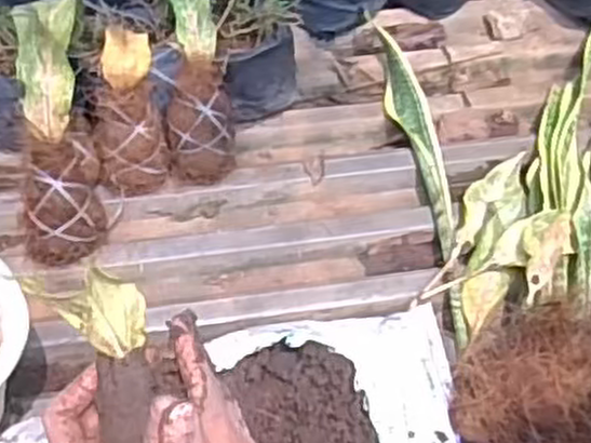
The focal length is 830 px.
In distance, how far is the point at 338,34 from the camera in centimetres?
109.9

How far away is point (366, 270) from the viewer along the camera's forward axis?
89.7 cm

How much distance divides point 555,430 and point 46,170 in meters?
0.526

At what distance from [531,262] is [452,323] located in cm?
10.2

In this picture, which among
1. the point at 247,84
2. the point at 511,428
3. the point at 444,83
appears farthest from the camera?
the point at 444,83

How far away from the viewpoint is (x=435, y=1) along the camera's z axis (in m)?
1.112

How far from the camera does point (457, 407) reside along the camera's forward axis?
2.391ft

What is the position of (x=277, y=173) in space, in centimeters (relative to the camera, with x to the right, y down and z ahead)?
(-2.1, -5.5, 93.8)

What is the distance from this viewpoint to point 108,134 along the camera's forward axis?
2.885ft

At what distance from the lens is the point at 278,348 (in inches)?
29.09

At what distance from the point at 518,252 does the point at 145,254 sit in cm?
39.0

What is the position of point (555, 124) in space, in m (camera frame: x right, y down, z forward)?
(0.308, -0.114, 0.979)

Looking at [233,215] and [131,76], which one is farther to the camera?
[233,215]

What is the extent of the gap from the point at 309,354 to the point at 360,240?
0.663 ft

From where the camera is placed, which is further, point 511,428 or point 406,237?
point 406,237

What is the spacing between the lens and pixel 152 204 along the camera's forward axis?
3.048 feet

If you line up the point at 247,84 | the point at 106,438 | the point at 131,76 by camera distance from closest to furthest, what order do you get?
the point at 106,438 < the point at 131,76 < the point at 247,84

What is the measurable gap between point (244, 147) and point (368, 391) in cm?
38.1

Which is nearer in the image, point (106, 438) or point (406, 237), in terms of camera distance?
point (106, 438)

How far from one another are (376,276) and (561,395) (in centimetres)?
24.9

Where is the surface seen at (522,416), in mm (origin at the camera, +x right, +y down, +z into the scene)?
(190, 163, 695)

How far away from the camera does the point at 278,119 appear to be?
99.7 cm

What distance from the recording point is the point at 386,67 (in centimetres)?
103.6
